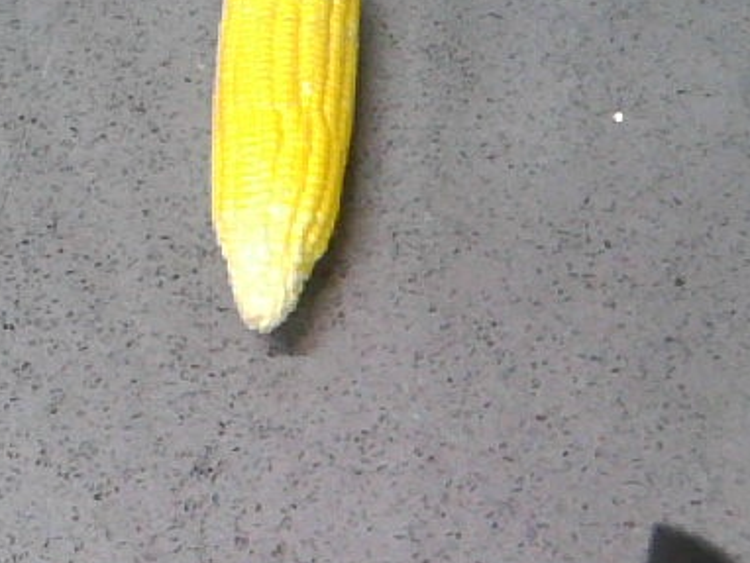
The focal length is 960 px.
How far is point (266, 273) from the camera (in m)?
0.294
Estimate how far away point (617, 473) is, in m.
0.285
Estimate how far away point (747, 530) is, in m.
0.275
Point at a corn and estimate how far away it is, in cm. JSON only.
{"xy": [283, 112], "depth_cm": 31.4}
